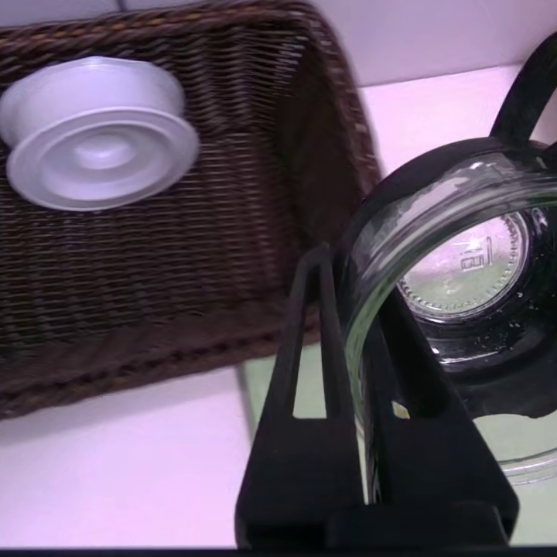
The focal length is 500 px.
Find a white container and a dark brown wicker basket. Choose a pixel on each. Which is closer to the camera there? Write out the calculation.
White container: at (96, 132), depth ≈ 26.2 cm
Dark brown wicker basket: at (0, 308), depth ≈ 32.5 cm
Depths: 26.2 < 32.5
Closer to the camera: white container
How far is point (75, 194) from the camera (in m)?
0.304
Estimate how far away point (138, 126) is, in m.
0.268
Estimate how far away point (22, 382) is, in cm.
23.2
